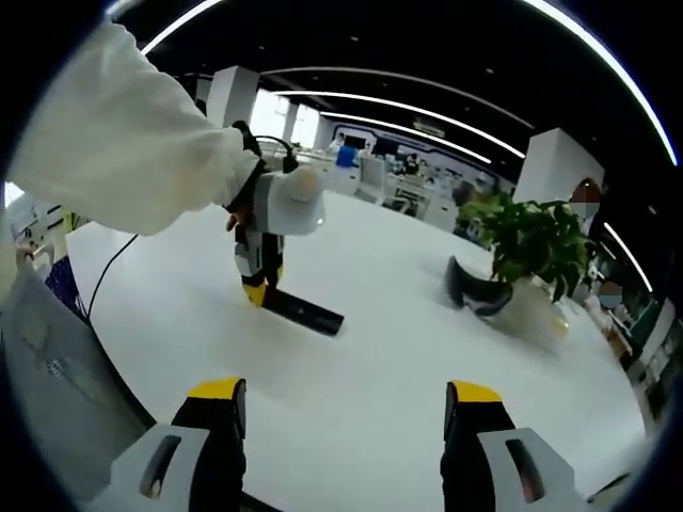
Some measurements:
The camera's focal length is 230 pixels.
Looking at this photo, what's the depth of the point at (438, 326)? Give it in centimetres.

Roughly 36.7 centimetres.

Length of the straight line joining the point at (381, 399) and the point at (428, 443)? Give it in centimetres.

I'd say 7.9 centimetres.

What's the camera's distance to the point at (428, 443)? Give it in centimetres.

18.1 centimetres or so.

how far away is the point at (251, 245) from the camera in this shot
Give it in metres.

I'd say 0.243 metres.

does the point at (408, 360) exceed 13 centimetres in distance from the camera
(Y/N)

Y.

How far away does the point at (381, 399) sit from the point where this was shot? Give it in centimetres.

22.7 centimetres, roughly.

